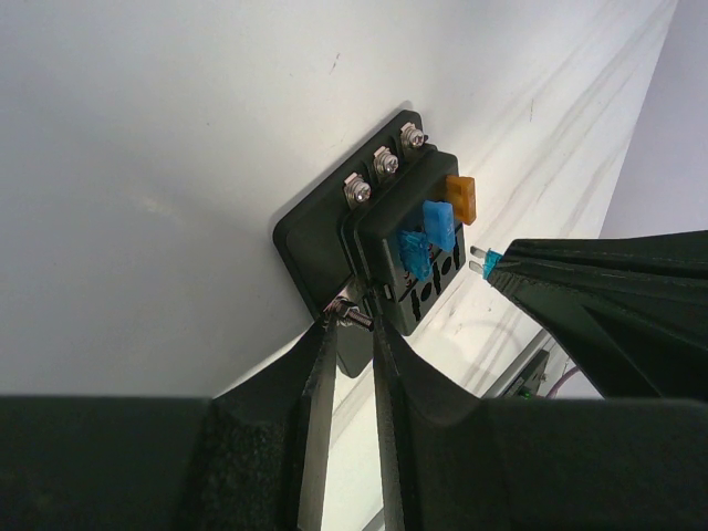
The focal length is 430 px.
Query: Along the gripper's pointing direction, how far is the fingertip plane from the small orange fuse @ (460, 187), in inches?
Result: 1.4 in
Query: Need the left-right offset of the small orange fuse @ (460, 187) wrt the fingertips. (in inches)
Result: right: 1.7 in
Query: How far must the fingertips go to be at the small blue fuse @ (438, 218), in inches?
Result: 1.9 in
